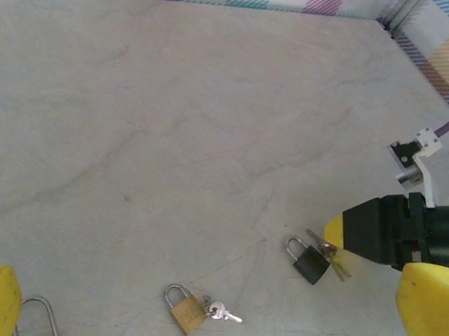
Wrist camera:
breadth of the small brass padlock near (x=188, y=312) - 2.5 centimeters.
the small brass padlock near (x=188, y=312) distance to camera - 32.6 centimeters.
length estimate for the small dark metal padlock near (x=311, y=264) - 5.0 centimeters.
the small brass padlock near (x=188, y=312) longest dimension - 4.3 centimeters.
